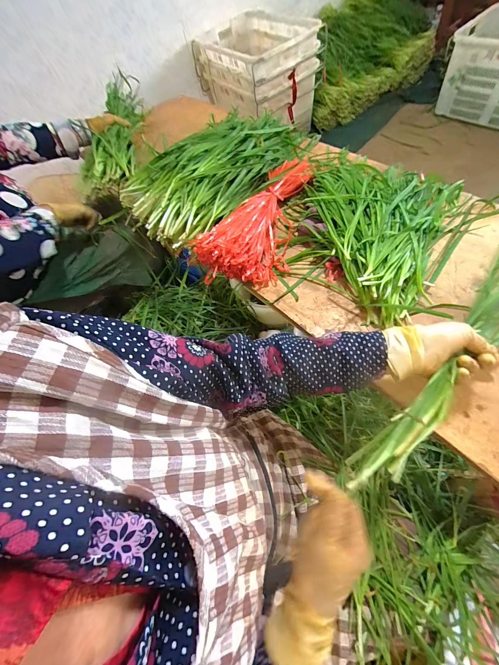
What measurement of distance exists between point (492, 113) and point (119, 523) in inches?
96.80

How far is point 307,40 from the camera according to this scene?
57.13 inches

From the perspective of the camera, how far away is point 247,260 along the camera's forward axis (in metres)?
0.486

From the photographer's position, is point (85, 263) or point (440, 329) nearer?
point (440, 329)

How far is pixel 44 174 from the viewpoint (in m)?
1.431

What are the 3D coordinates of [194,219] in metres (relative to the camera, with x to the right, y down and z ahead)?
(-0.122, -0.252, 0.579)

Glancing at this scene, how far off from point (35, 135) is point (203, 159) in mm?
541

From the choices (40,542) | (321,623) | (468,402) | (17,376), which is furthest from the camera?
(468,402)

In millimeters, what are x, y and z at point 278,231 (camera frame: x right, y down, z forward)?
(67, -228, 590)

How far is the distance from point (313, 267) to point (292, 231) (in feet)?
0.376

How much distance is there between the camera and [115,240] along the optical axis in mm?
877

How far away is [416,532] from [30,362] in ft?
1.924

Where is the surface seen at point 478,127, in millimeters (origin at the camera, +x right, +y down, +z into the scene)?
(1405, -1260, 1600)

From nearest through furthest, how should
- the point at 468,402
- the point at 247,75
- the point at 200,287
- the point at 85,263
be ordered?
the point at 468,402, the point at 85,263, the point at 200,287, the point at 247,75

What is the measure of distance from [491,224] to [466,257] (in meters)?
0.095

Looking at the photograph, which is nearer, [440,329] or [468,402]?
[440,329]

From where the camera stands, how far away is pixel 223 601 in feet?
0.518

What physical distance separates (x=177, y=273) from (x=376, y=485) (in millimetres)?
930

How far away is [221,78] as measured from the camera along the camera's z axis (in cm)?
149.1

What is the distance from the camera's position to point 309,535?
25.8cm

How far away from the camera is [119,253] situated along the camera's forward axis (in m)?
0.900

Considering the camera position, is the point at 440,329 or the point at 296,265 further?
the point at 296,265

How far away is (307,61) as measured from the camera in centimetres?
152.4
